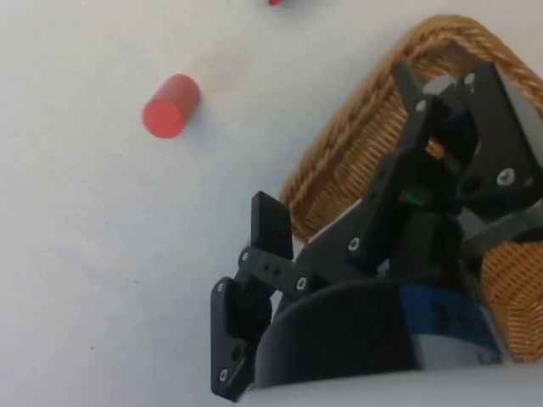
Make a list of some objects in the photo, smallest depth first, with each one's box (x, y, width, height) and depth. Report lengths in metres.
1. small red object: [143, 74, 58, 64]; 0.352 m
2. brown wicker basket: [281, 15, 262, 347]; 0.416 m

